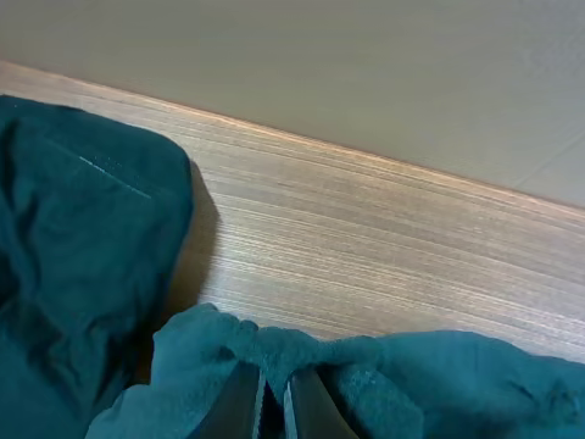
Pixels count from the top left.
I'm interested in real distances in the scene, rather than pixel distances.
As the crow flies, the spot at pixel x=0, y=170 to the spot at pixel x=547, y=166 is 54 centimeters.
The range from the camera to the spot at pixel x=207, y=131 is 48 centimeters.
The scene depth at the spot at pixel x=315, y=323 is 40 centimeters.
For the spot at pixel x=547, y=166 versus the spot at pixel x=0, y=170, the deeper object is the spot at pixel x=547, y=166.
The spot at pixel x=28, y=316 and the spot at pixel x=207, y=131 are 28 centimeters apart.
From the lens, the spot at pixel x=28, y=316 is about 29 centimeters away.
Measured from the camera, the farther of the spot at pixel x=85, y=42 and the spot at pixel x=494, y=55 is the spot at pixel x=85, y=42.
